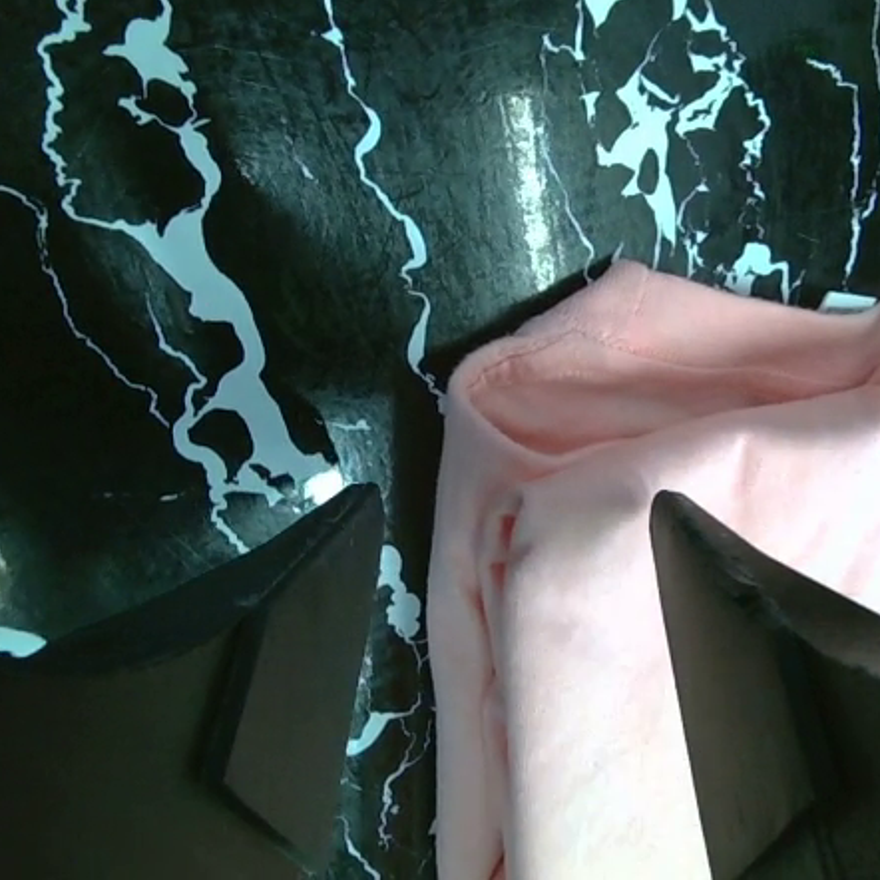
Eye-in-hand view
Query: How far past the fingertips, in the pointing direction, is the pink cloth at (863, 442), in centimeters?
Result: 4.0 cm ahead.
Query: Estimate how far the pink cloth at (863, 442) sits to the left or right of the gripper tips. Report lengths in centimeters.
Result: Maybe 8.7 cm right.
